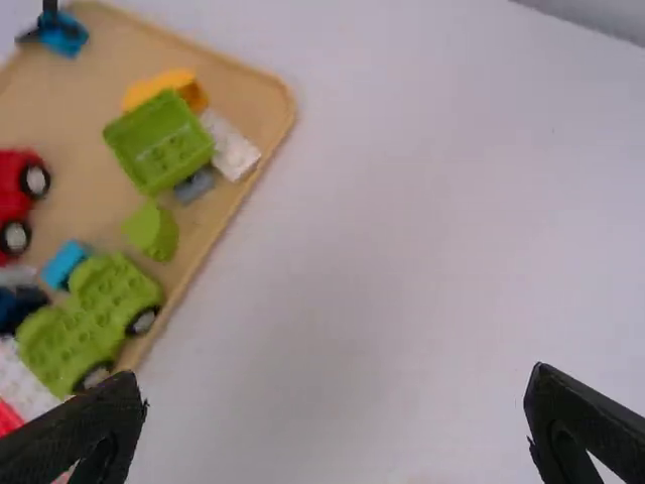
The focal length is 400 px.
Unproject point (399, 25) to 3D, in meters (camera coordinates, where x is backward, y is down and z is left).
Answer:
(-0.354, -0.200, -0.062)

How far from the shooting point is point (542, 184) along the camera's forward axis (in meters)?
0.302

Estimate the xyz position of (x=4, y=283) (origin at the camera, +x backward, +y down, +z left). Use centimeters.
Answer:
(-27.4, 2.7, 23.0)

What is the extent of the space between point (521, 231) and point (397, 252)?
0.309ft

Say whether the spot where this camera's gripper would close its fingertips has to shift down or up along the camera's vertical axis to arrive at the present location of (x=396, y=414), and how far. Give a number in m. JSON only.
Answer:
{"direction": "down", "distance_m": 0.079}

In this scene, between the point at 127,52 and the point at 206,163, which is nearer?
the point at 206,163

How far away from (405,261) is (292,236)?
0.287 feet

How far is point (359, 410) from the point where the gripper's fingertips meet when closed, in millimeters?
189

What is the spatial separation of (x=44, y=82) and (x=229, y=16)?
18.0 centimetres

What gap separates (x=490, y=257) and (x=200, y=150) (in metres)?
0.224

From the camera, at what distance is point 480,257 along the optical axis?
289 mm

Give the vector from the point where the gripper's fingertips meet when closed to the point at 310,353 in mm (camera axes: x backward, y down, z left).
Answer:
(-184, 42, 15)

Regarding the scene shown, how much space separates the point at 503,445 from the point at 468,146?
8.59 inches

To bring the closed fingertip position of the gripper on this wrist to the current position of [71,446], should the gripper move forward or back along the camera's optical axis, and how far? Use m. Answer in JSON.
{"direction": "back", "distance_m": 0.025}

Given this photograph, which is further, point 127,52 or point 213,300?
point 127,52

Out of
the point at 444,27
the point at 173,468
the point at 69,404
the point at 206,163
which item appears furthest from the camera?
the point at 444,27

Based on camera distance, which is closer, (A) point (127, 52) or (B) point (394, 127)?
(B) point (394, 127)

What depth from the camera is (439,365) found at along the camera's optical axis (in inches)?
10.64

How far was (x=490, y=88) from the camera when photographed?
33.0 centimetres

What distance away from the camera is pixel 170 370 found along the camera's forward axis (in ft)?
0.924

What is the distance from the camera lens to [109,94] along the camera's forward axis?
35.1 centimetres

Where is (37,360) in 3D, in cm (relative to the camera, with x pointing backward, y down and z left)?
(-25.9, 7.6, 19.5)

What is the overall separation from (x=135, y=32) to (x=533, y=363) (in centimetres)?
44.0

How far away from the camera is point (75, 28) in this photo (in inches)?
14.08

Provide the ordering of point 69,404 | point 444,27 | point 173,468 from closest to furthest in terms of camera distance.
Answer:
point 69,404 < point 173,468 < point 444,27

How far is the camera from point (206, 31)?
367mm

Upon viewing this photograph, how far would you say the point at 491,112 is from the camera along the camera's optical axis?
323mm
